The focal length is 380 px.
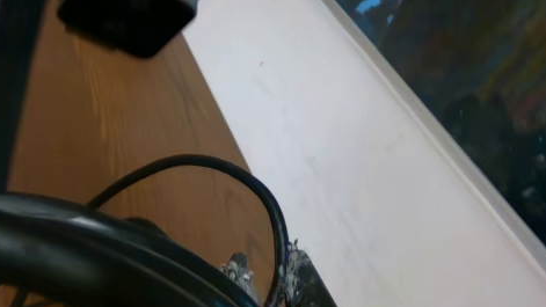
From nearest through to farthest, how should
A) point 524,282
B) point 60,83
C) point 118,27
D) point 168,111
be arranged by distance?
point 118,27, point 524,282, point 60,83, point 168,111

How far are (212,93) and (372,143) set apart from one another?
0.488m

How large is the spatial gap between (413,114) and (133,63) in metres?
0.616

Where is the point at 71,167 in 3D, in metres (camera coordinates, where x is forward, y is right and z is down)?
(0.567, -0.310, 0.021)

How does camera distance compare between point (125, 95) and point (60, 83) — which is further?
point (125, 95)

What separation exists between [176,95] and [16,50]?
83.2 centimetres

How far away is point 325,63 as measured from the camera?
78.7 cm

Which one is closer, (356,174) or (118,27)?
(118,27)

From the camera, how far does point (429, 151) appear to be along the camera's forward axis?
0.637 meters

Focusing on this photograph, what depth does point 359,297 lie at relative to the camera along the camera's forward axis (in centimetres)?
68.5

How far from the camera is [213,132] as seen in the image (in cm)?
89.3

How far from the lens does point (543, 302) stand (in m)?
0.519

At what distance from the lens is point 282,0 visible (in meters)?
0.882

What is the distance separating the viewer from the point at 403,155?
2.174 feet

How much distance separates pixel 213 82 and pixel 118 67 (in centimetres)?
26.7

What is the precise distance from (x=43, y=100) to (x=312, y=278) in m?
0.674

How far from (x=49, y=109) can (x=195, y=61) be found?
0.516m

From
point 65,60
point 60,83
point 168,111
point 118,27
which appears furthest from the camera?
point 168,111

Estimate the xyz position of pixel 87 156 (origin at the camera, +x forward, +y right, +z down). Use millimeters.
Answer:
(601, -301, 6)

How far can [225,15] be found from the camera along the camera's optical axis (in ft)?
3.317

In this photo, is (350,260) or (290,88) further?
(290,88)

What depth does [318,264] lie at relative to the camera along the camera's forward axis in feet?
2.460

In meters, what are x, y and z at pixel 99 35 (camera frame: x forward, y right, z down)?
(0.148, -0.069, -0.047)
